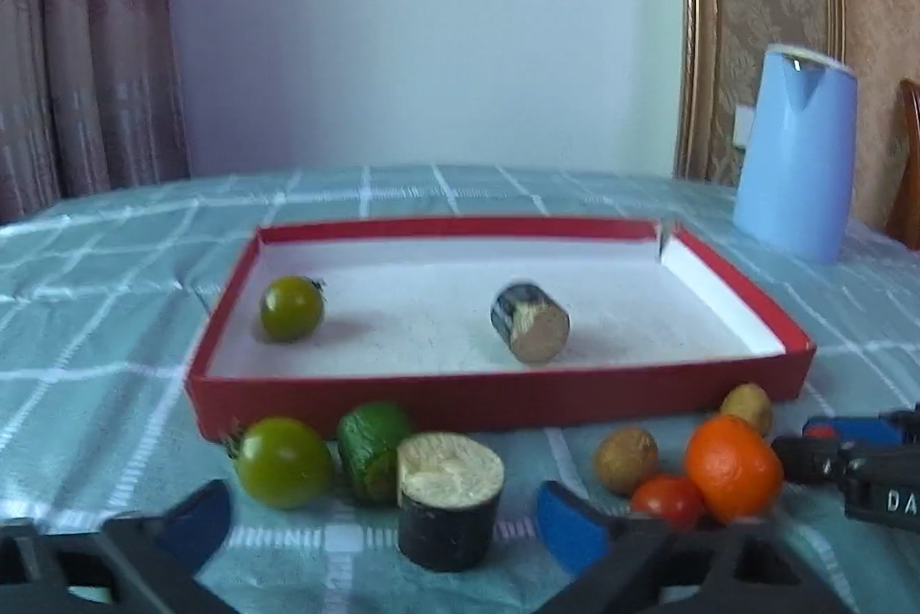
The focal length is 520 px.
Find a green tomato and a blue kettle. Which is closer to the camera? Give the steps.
Green tomato: at (290, 300), depth: about 27.2 cm
Blue kettle: at (795, 180), depth: about 41.1 cm
Comparison: 27.2 < 41.1
Closer to the camera: green tomato
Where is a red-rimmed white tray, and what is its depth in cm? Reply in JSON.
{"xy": [671, 325], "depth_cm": 29.6}
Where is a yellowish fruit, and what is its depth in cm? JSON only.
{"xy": [749, 401], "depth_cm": 19.5}
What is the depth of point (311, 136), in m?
1.193
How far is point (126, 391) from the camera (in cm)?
24.9
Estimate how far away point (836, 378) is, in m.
0.242
